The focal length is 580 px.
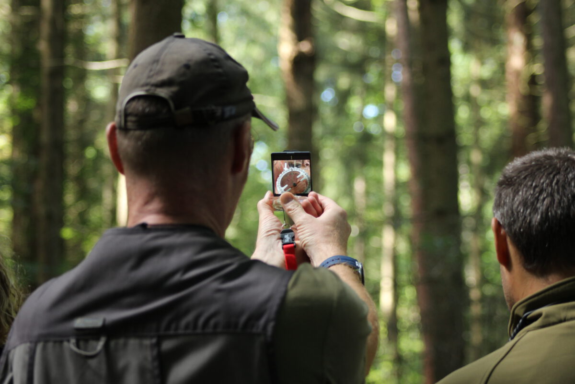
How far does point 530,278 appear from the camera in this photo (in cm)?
210

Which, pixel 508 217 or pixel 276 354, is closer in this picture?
pixel 276 354

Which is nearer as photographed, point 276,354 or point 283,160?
point 276,354

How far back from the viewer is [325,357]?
1408 millimetres

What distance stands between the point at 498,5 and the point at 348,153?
264 inches

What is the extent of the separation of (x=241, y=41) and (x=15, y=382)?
24.1 m

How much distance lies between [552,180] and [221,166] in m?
1.28

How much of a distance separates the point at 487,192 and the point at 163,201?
689 inches

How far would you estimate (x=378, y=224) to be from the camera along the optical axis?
9.23 metres

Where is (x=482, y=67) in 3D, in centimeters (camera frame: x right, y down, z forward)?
(754, -480, 2252)

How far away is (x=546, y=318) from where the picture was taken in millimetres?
2023

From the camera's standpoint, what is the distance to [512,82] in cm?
1249

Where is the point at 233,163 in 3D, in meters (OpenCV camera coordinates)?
(-0.15, -0.08, 1.62)

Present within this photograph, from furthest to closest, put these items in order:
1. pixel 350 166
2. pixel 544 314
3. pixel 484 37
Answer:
1. pixel 350 166
2. pixel 484 37
3. pixel 544 314

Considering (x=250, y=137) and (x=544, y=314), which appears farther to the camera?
(x=544, y=314)

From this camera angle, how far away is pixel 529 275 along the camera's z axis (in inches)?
82.9

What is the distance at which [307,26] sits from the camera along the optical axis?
7.74 m

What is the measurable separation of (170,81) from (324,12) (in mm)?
17197

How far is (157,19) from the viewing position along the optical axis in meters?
4.17

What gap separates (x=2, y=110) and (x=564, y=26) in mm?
10773

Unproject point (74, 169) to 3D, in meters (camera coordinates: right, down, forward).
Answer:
(-5.30, -0.56, 14.48)

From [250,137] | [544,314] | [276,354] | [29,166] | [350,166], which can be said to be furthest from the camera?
[350,166]

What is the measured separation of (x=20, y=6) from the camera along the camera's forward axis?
10586 mm
